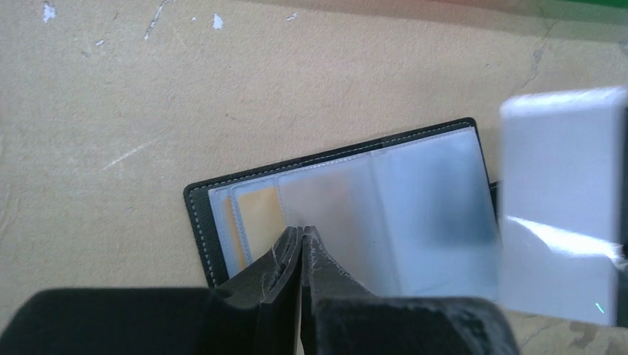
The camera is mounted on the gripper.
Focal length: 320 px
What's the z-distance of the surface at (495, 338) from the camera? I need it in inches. 1.2
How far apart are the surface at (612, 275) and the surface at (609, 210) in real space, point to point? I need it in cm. 2.5
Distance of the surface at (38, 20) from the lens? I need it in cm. 13.8
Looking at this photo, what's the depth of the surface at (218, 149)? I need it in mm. 155
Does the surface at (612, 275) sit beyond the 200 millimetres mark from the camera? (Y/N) N
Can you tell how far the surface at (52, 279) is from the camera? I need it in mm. 140
